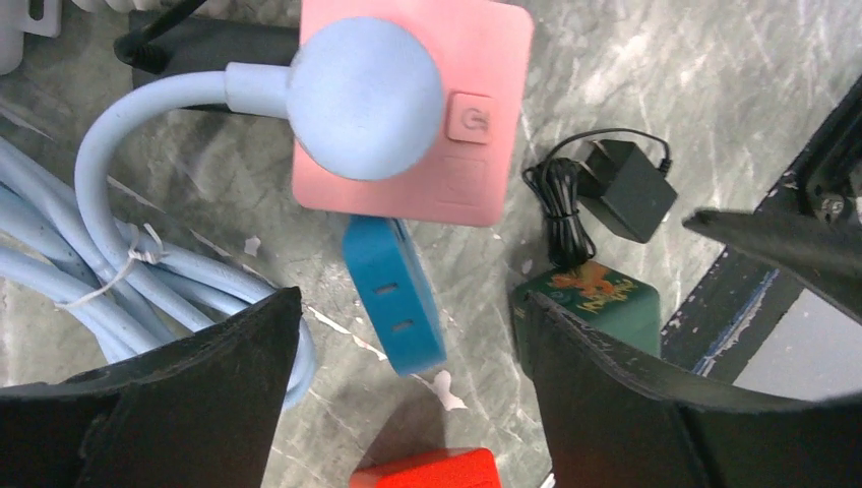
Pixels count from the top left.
- gripper tip distance to the light-blue power strip: 1 inch
